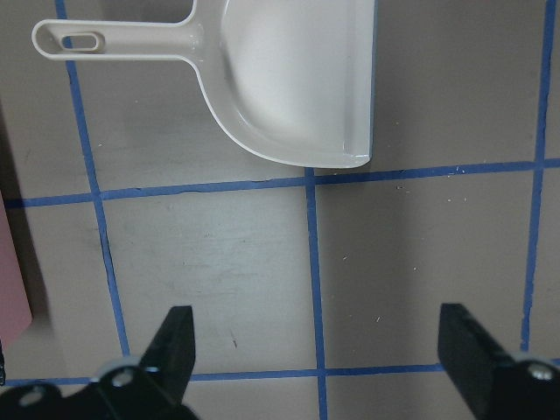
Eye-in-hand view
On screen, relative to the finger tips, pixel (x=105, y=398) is lower.
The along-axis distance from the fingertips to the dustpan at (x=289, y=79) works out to 27.9cm.
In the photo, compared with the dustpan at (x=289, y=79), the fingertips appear lower.
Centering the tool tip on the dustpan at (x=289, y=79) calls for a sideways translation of 1.6cm left.
